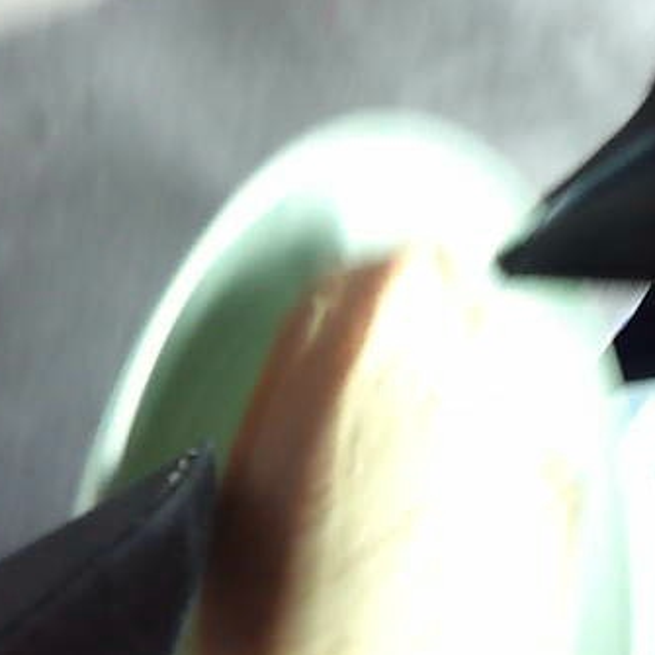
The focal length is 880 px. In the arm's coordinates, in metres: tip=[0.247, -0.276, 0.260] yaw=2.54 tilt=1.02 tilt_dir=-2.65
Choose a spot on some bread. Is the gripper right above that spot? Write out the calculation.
Bread: at (388, 614)
Going straight down, the gripper lands at: (375, 537)
Gap right in the picture ≈ 0.005 m
Gap up in the picture ≈ -0.011 m
Picture right, in the arm's axes = (cos(yaw), sin(yaw)) = (cos(2.54), sin(2.54)) = (-0.824, 0.566)
Picture up, in the arm's axes = (-sin(yaw), cos(yaw)) = (-0.566, -0.824)
Move = gap right * picture right + gap up * picture up = 0.005 * (-0.824, 0.566) + (-0.011) * (-0.566, -0.824) = (0.002, 0.012) m
Target = tip + move = (0.247, -0.276) + (0.002, 0.012) = (0.249, -0.264) m
Length of the move = sqrt(0.002^2 + 0.012^2) = 0.012 m
Lined up (within 0.02 m)? 0.012 < 0.02, so yes
